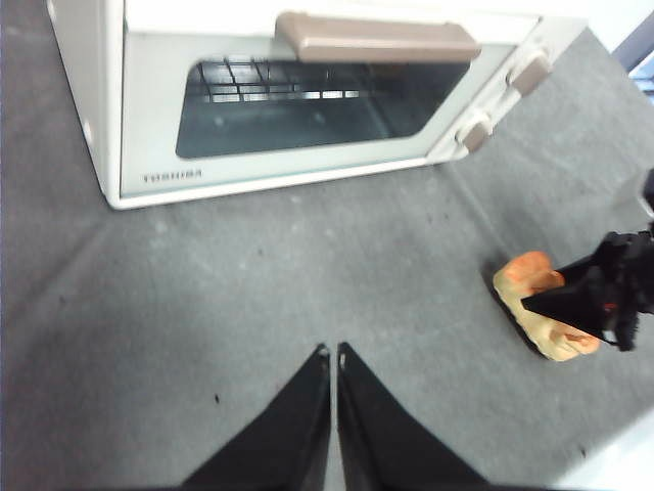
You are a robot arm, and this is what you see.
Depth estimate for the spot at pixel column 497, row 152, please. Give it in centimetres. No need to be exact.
~60 cm

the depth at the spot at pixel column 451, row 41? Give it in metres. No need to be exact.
~0.29 m

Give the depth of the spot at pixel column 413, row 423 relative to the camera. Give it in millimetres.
~81 mm

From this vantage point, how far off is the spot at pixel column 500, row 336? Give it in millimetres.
~448 mm

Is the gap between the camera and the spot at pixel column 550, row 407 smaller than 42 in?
yes

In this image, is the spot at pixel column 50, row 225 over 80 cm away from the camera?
no

